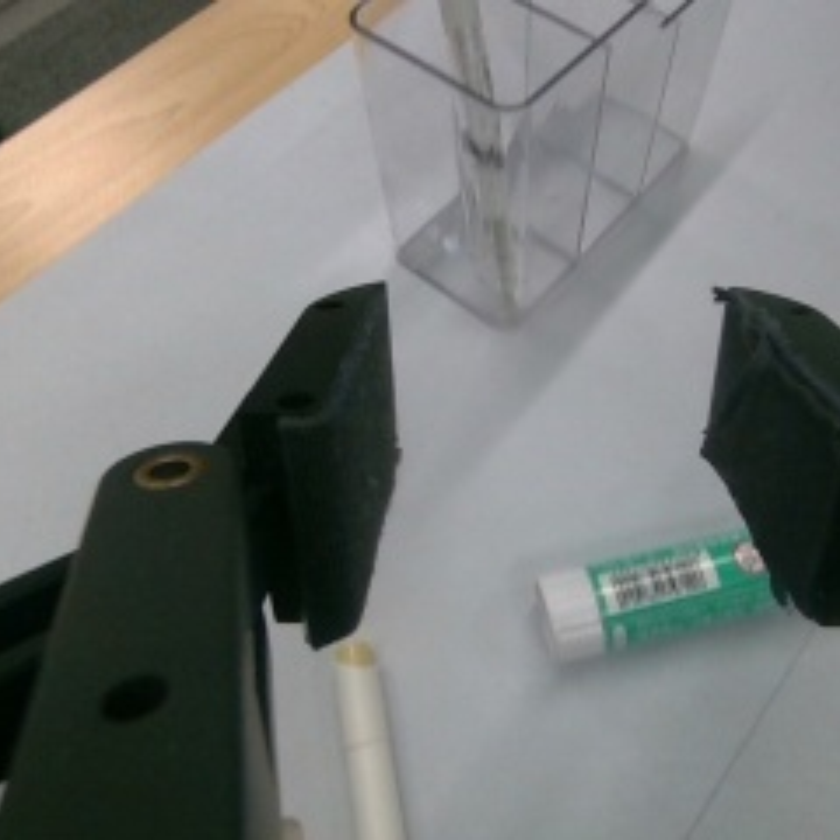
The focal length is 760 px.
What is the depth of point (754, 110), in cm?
33.2
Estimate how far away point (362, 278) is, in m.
0.29
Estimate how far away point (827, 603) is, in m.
0.09
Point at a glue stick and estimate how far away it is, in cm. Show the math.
Location: (659, 589)
Endpoints: (644, 553), (665, 638)
Size in pixels = sqrt((665 - 644)**2 + (638 - 553)**2) = 88 px
Physical size ~ 2.4 cm
Distance = focal length * physical size / size in pixels = 760 * 2.4 / 88 = 20.7 cm
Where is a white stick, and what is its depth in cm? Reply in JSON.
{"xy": [365, 736], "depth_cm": 20.6}
